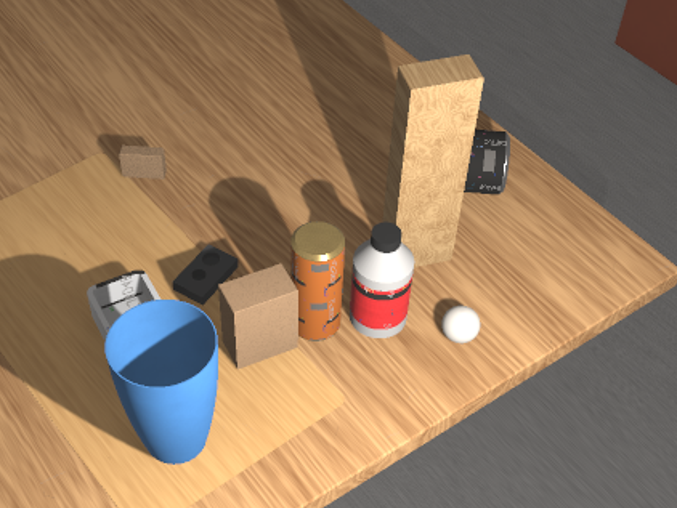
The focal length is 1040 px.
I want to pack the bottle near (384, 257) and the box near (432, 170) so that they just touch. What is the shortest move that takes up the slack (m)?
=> 0.034
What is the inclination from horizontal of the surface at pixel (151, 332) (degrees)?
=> 86
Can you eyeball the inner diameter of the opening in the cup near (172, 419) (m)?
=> 0.095
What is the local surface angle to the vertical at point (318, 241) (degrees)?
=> 90
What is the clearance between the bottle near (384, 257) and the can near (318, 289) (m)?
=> 0.011
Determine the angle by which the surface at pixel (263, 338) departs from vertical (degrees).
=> 0
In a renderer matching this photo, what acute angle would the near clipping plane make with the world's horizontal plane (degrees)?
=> 42
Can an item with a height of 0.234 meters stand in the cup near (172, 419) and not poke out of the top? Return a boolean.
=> False
